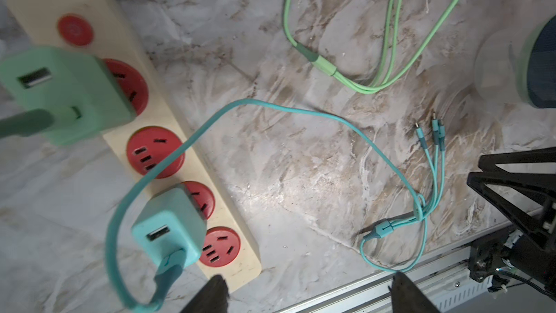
Prompt: The teal plug adapter @ (168,229) or the power strip @ (70,14) — which is the hand nearer to?
Response: Of the teal plug adapter @ (168,229) and the power strip @ (70,14), the fingers are closer to the teal plug adapter.

